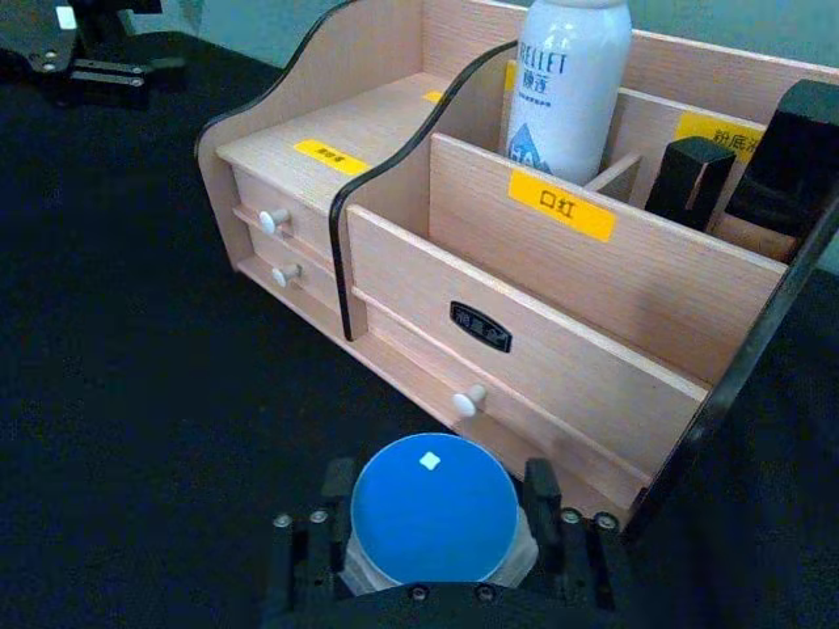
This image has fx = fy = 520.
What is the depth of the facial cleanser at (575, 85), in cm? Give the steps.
Real span ≈ 4.3 cm
Edges: (517, 71), (616, 96)
Span in the image = √((616 − 517)² + (96 − 71)²) = 102 px
Depth = focal length × real span ÷ span in the image = 520 × 4.3 ÷ 102 = 21.9 cm
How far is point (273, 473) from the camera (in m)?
0.235
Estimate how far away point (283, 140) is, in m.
0.292
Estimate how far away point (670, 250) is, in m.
0.193
